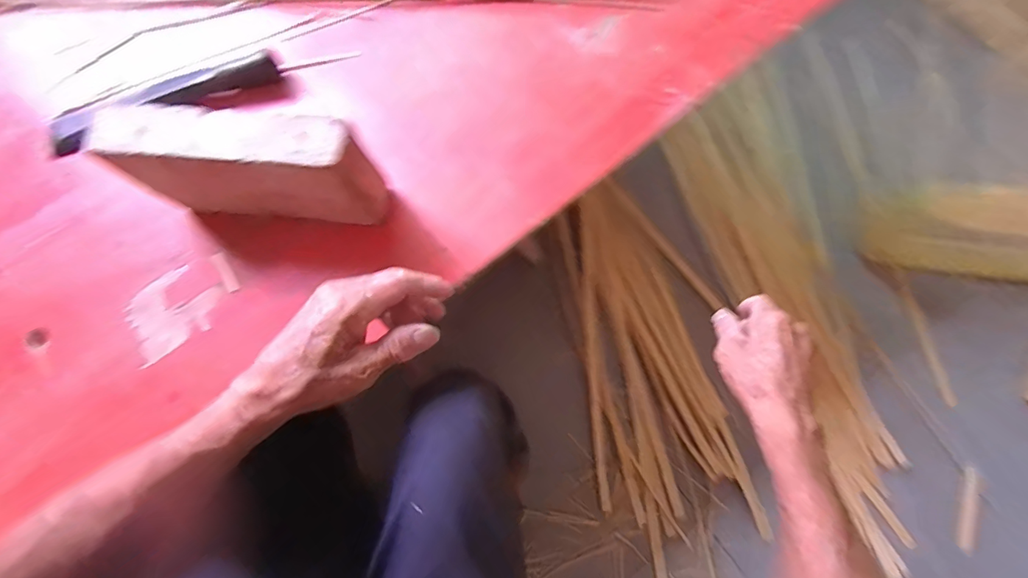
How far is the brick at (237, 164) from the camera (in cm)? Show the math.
Opposite edges: (85, 150), (381, 176)
Real span ≈ 28.4 cm
Span in the image = √((381 - 85)² + (176 - 150)²) = 297 px
Focal length ≈ 450 px
Depth = focal length × real span / span in the image = 450 × 28.4 / 297 = 43.0 cm
